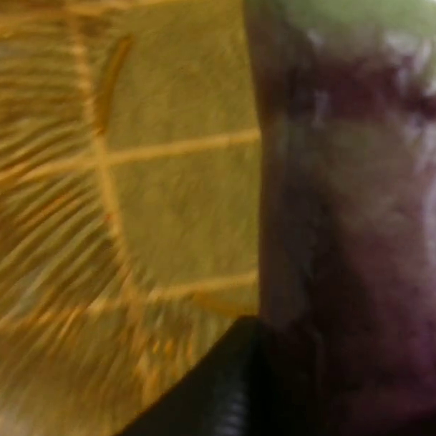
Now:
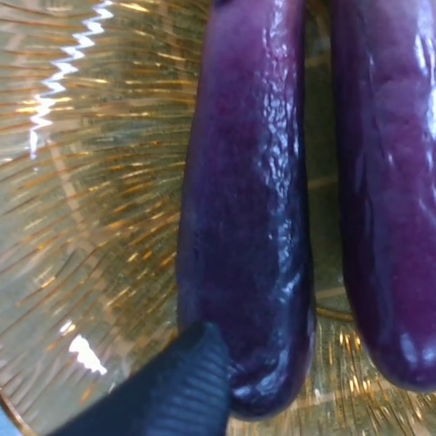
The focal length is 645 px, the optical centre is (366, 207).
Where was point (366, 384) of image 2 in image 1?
hidden
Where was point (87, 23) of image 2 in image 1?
out of view
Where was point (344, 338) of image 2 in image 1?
hidden
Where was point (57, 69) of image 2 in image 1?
out of view
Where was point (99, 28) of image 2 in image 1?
out of view
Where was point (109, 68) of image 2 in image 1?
out of view
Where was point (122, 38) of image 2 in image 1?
out of view
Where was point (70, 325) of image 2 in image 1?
out of view
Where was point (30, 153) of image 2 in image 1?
out of view
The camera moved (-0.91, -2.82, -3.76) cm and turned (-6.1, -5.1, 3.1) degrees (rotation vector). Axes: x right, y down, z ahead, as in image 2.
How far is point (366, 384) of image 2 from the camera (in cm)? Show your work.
Same point in image 1: hidden, so can't triangulate
Depth ≈ 23.6 cm
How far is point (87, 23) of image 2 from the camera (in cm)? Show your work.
Same point in image 1: out of view, so can't triangulate
Depth ≈ 19.3 cm
